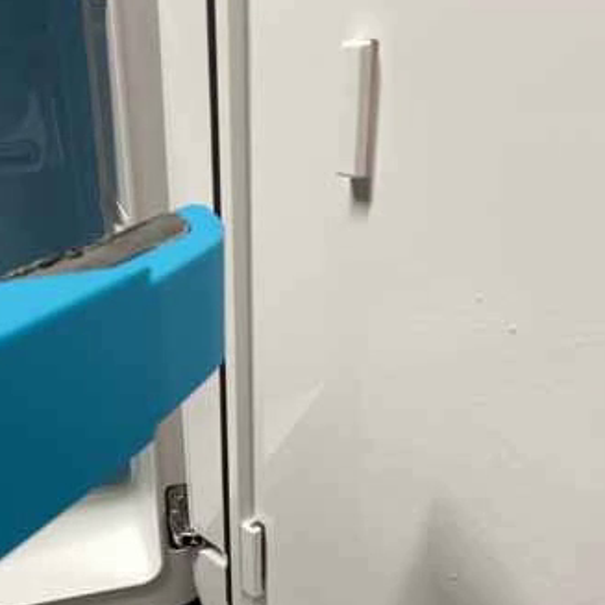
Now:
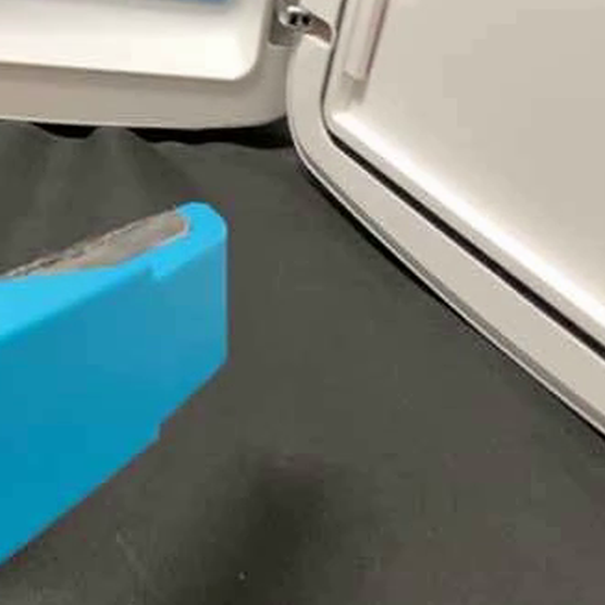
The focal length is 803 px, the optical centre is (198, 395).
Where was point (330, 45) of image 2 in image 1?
[224, 563]
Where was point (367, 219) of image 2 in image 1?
out of view
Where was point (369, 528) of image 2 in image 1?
out of view
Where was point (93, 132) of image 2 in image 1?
out of view
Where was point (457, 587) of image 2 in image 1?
out of view
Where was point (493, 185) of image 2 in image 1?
out of view
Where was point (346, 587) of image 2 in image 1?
out of view
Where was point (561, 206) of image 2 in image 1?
out of view
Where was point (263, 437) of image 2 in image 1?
out of view
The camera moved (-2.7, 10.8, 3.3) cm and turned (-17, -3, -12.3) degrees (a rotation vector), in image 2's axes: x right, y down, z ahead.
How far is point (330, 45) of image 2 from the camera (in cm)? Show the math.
In image 1: (224, 563)
Lens distortion: small
Without the rotation = (224, 563) rotated by (17, 3, 12.3) degrees = (255, 330)
Shift in y = 330 − 45 = 285 px
Pixels from centre = 330 − 395 = -65 px
Depth = (focal length × move down − pixels from centre × move ahead) ÷ shift = (803 × 10.8 − (-65) × 3.3) ÷ 285 = (8672.4 − (-214.5)) ÷ 285 = 8886.9 ÷ 285 = 31.2 cm
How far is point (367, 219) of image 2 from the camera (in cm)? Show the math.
In image 1: out of view, so can't triangulate
Estimated depth ≈ 32.4 cm
